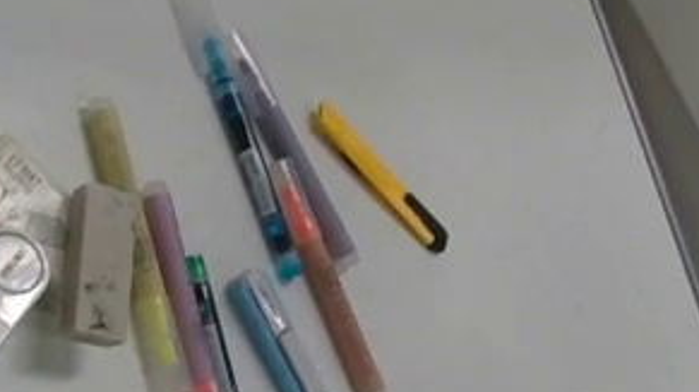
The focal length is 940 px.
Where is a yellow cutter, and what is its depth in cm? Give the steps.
Position in the image: (375, 176)
Edge pixels: (314, 107), (445, 248)
Apparent size = sqrt((445 - 314)^2 + (248 - 107)^2) = 192 px
True size: about 10.2 cm
Distance = focal length * true size / apparent size = 940 * 10.2 / 192 = 49.9 cm
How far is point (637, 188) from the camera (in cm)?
70.0
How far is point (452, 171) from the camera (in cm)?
53.1
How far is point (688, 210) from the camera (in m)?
0.783
